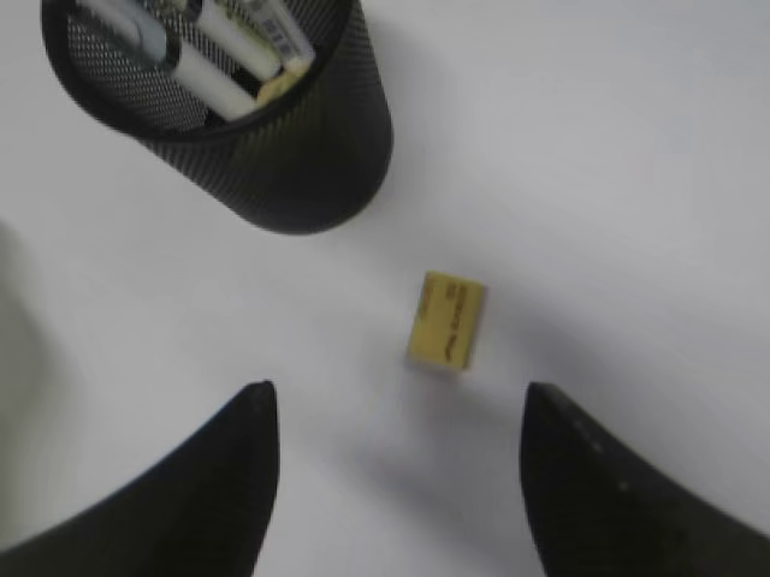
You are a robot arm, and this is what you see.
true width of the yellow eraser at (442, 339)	0.9 in
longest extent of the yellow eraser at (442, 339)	1.3 in
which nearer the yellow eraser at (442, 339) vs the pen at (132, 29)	the pen
